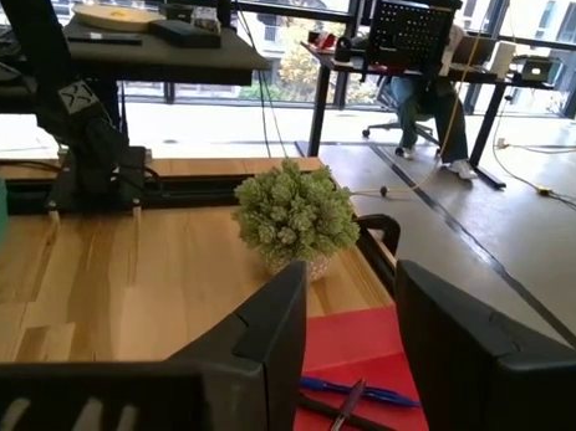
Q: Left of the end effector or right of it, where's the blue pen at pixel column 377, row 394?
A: The answer is right.
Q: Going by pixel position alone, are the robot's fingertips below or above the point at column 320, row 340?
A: In the picture, the robot's fingertips are above the point at column 320, row 340.
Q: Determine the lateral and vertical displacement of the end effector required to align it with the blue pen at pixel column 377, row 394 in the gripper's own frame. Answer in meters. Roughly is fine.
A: You'd move 0.05 meters right and 0.25 meters down.
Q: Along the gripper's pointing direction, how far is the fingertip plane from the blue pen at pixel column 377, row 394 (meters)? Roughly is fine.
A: Still 0.20 meters.
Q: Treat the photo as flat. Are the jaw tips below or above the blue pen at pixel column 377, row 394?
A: In the photo, the jaw tips are above the blue pen at pixel column 377, row 394.
